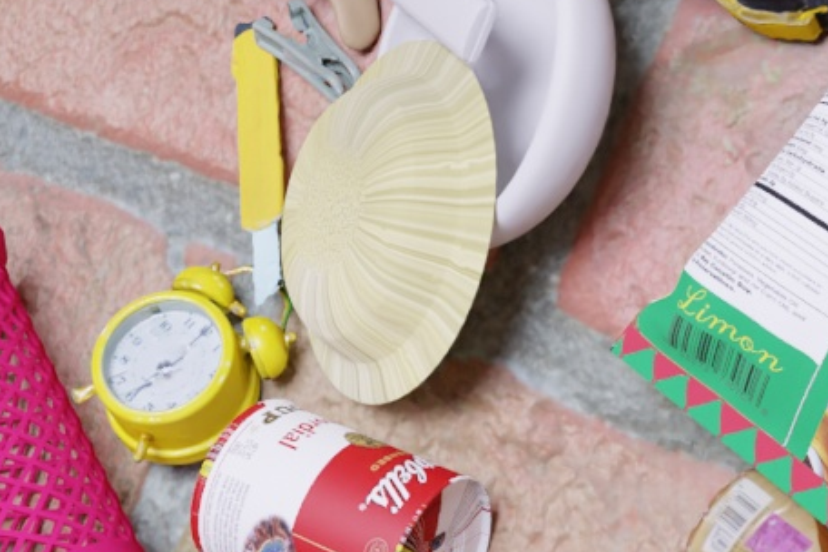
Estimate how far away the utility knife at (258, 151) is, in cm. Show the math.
Edges: (249, 26), (263, 311)
True size across the view ≈ 15.9 cm
Size in the image = √((263 − 249)² + (311 − 26)²) = 285 px
Focal length ≈ 1670 px
Distance from the camera = focal length × true size ÷ size in the image = 1670 × 15.9 ÷ 285 = 93.2 cm
